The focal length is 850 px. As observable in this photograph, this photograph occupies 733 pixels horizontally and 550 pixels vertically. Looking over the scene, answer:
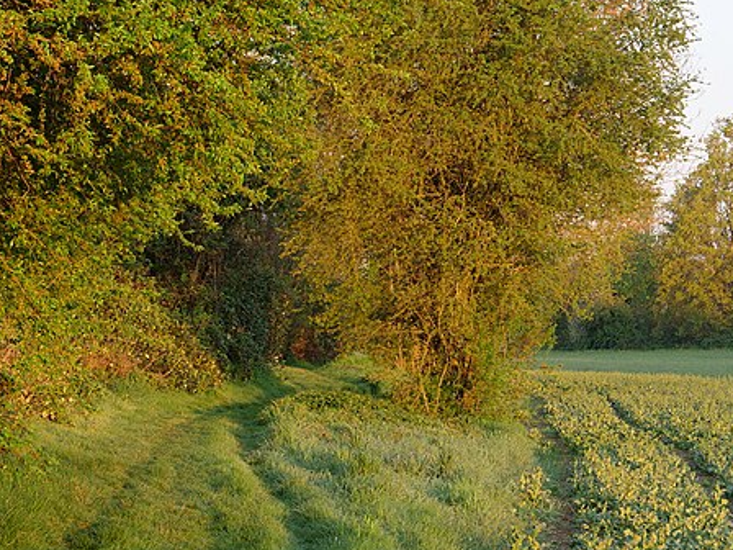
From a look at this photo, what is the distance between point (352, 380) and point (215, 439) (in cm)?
1320

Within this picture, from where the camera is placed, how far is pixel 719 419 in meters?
19.6

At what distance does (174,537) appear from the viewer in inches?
329

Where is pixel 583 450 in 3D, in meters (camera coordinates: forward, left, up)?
(15.28, -3.75, -3.08)

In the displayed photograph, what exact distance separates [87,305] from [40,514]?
221 cm

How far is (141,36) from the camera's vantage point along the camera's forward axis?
5901mm

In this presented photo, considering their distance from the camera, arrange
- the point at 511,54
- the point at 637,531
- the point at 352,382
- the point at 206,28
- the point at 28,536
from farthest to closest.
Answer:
1. the point at 352,382
2. the point at 511,54
3. the point at 637,531
4. the point at 28,536
5. the point at 206,28

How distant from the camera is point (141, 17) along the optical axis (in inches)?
231

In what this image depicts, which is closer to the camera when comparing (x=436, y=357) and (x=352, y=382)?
(x=436, y=357)

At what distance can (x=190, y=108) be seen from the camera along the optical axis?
6900 millimetres

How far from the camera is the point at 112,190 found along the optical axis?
725 cm

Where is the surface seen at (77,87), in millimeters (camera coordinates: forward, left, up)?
(6024, 2084, 1353)

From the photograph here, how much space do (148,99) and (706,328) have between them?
70.9m

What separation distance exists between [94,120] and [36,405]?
3.66 meters

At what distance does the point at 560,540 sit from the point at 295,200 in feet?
34.2

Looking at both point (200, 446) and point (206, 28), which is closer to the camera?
point (206, 28)

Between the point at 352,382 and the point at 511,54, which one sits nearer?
the point at 511,54

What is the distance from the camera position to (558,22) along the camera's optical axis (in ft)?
53.7

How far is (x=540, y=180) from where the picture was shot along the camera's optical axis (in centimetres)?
1663

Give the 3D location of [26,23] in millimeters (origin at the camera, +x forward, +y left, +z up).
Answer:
(6038, 2464, 1825)

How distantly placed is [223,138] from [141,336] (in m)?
13.5

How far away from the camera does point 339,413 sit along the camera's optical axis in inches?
678

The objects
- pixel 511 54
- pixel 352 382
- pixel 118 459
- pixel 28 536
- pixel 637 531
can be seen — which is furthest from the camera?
pixel 352 382
